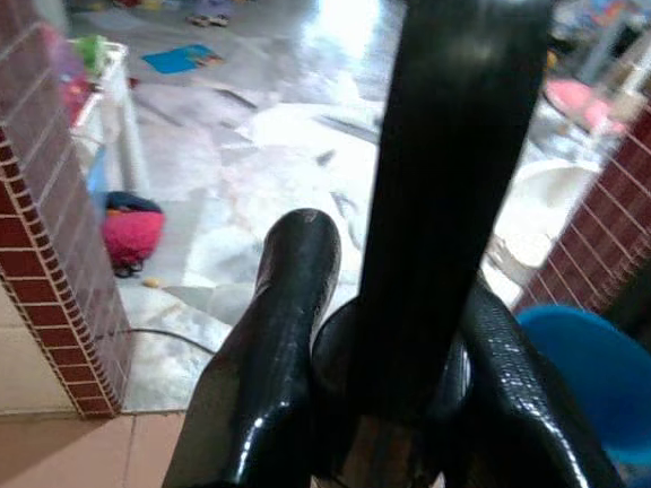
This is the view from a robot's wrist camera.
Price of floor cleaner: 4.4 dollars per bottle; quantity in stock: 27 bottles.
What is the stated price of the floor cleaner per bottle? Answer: The stated price of the floor cleaner is 4.4 dollars per bottle.
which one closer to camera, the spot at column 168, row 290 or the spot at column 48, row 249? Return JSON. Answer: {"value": "spot at column 48, row 249"}
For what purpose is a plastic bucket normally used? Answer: Holding or carrying water.
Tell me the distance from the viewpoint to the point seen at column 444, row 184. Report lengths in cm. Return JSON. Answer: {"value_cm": 5.3}
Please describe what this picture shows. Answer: The picture shows glossy black gripper parts in the foreground, facing a doorway with dark red tiled sides that opens onto a bright, cluttered floor area.
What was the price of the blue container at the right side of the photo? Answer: The photo does not show its price.
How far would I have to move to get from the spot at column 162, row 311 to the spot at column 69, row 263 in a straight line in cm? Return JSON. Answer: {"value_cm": 41.2}
